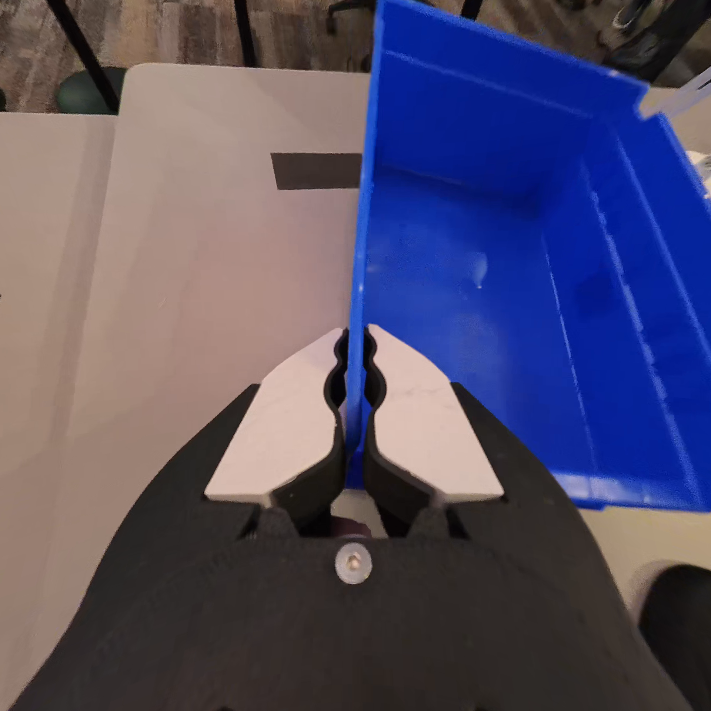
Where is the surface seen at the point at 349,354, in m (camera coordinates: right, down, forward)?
(-0.002, 0.000, 0.113)

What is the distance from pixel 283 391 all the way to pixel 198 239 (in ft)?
0.726

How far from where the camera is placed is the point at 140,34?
1.446 metres

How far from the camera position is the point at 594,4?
7.245ft

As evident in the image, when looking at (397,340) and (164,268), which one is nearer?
(397,340)

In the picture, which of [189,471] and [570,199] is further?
[570,199]

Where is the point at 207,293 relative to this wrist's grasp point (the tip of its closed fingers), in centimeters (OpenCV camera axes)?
(-11.5, -3.8, 9.0)

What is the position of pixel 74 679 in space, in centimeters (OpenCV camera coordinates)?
(-3.6, 4.2, 3.8)

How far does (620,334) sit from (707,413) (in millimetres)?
67

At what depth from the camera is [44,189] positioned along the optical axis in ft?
0.999

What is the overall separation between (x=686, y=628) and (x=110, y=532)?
0.341 metres

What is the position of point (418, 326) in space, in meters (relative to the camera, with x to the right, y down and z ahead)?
(0.048, -0.022, 0.230)

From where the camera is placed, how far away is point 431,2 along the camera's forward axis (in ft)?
6.292

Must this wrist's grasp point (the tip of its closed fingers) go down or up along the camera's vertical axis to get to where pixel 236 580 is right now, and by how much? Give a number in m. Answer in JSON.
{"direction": "down", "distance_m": 0.046}

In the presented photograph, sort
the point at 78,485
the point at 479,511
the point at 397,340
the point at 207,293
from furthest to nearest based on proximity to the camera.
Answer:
the point at 207,293, the point at 78,485, the point at 397,340, the point at 479,511

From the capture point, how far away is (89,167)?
32.0 cm

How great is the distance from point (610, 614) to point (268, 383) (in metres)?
0.087

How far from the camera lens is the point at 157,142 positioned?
0.281 metres

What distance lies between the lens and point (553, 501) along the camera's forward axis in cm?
6.2

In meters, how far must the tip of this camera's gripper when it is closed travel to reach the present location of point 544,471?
0.094

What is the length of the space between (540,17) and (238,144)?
302.8cm

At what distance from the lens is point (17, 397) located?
0.231 meters

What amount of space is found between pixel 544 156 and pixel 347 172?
0.180m

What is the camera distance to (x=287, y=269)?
0.818 ft

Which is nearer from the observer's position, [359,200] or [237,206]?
[359,200]

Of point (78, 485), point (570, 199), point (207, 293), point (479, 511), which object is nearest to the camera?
point (479, 511)

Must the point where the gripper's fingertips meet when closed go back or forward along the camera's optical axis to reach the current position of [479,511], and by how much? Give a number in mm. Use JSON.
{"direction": "back", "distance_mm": 82}
